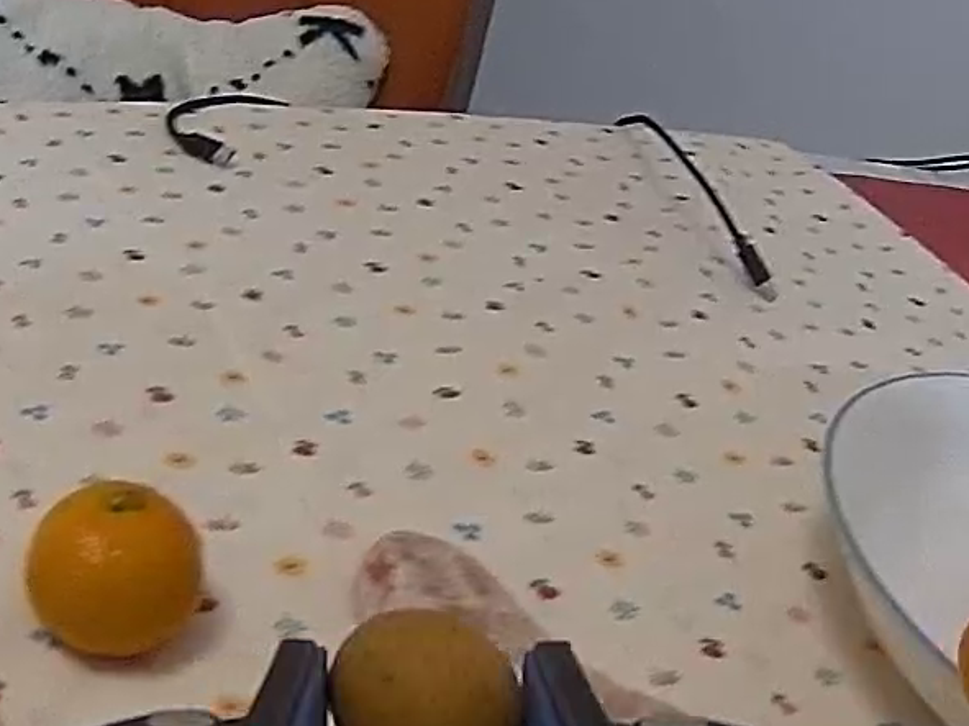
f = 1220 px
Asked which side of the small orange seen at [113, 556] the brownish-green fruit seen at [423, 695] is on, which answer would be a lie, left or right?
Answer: left
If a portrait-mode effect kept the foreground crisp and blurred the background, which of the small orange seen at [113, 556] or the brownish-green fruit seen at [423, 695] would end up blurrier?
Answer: the small orange
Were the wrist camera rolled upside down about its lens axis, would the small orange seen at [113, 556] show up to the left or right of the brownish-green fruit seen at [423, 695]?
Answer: right
